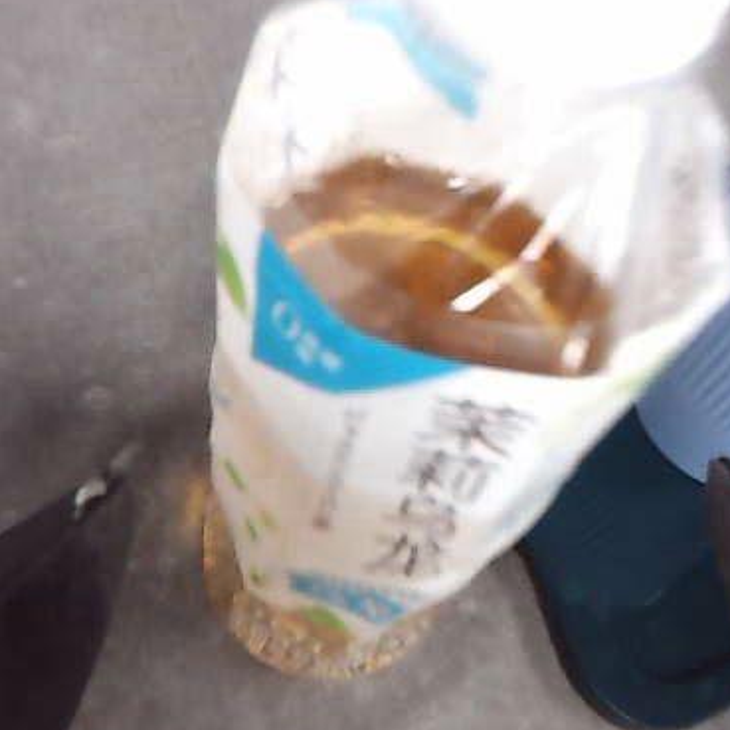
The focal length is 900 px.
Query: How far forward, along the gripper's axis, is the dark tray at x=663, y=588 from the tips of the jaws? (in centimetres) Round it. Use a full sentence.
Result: Counting only the direction the gripper points, the dark tray at x=663, y=588 is ahead of the jaw tips by 10 centimetres.
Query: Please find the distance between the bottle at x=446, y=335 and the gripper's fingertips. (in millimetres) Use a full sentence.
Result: The straight-line distance between the gripper tips and the bottle at x=446, y=335 is 42 millimetres.
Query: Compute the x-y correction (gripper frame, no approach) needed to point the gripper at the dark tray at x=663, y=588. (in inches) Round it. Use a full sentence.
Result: Aligning the claw with the dark tray at x=663, y=588 in the gripper's frame takes 3 inches right and 4 inches down.
